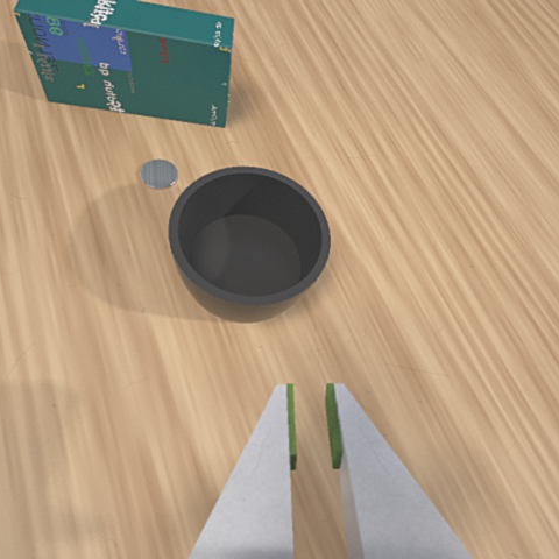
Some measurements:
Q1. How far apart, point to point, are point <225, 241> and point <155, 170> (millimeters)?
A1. 60

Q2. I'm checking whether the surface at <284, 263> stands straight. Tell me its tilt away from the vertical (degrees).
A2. 90

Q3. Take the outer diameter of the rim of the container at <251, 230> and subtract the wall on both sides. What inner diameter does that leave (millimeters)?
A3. 65

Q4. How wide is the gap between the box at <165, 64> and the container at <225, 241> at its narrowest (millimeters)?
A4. 58

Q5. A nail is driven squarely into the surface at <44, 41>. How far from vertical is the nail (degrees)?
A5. 90

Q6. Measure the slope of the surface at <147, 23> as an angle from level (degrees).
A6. 0

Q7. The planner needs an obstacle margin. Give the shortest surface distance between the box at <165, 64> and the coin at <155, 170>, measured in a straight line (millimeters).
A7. 32

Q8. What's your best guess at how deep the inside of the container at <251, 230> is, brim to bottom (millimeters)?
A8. 30

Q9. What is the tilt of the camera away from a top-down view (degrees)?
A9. 28

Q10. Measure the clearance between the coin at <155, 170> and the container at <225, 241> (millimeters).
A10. 30

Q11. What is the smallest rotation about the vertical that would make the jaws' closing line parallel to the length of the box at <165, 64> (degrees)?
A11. 3

